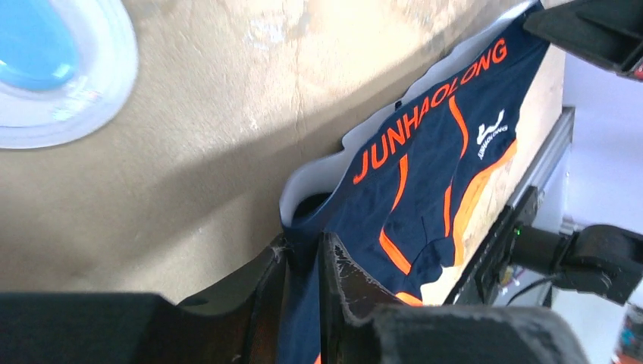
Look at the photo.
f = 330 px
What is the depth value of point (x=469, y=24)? About 289 mm.
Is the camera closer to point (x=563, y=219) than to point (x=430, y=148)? No.
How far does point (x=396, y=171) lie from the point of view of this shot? About 223 mm.
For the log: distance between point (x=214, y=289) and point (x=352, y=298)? About 36 mm.
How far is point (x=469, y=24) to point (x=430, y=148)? About 127 mm.
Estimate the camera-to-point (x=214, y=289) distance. About 85 mm.
